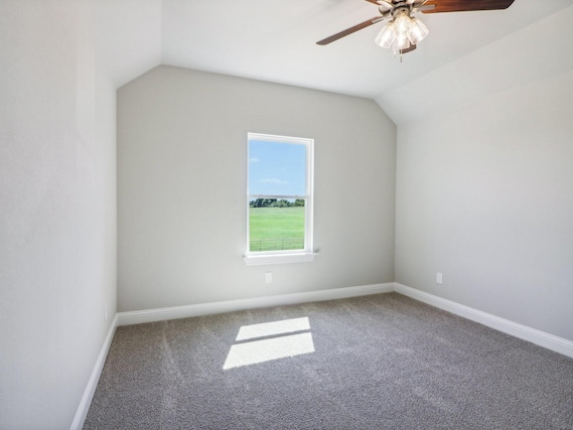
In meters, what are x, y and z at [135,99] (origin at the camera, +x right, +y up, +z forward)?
(-1.52, 1.16, 3.11)

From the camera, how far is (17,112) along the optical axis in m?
1.01

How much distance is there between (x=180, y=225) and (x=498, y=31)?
11.0ft

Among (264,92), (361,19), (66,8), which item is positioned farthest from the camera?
(264,92)

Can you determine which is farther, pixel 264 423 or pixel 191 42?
pixel 191 42

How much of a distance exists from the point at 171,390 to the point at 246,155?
2403 mm

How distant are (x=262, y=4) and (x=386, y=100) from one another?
240cm

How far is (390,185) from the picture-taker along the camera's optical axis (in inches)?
174

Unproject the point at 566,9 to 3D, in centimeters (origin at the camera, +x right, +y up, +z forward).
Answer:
(201, 147, 226)

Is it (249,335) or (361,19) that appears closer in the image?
(361,19)

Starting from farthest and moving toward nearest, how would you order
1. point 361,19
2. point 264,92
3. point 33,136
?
1. point 264,92
2. point 361,19
3. point 33,136

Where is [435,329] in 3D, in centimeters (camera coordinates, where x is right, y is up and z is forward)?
(149, -115, 313)

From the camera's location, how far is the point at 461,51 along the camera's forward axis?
288 centimetres

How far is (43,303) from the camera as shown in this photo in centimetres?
121

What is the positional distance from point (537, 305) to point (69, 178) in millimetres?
3733

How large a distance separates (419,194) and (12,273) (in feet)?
13.4

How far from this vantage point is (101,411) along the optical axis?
1.86m

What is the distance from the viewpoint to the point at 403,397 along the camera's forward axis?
2.04 metres

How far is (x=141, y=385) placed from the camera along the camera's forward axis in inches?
83.9

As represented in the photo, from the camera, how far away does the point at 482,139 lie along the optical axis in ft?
10.8

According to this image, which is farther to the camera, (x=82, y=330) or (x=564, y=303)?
(x=564, y=303)

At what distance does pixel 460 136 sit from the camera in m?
3.52

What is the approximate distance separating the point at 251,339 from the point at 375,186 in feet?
8.60
